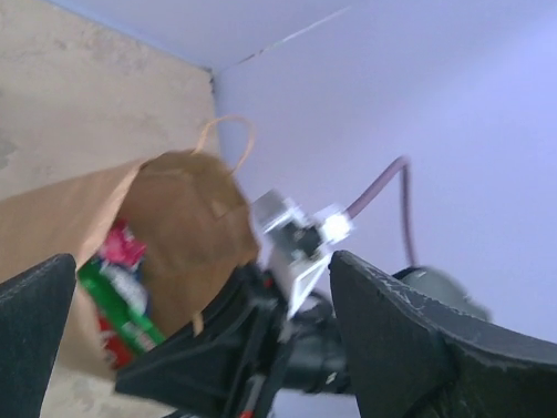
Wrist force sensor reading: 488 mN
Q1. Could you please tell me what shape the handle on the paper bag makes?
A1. A curved loop

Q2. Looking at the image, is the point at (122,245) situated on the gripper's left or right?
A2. Left.

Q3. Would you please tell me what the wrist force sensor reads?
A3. The wrist force sensor reads 488 mN.

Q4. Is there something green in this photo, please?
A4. Yes, something green can be seen.

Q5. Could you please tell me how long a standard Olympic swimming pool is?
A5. A standard Olympic swimming pool is 50 metres long.

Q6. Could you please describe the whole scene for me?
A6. A brown paper bag with a looped handle lies open on its side on a pale, speckled floor, with brightly coloured items inside. Black robotic gripper parts reach in from the bottom of the view. A plain, pale bluish wall rises behind them.

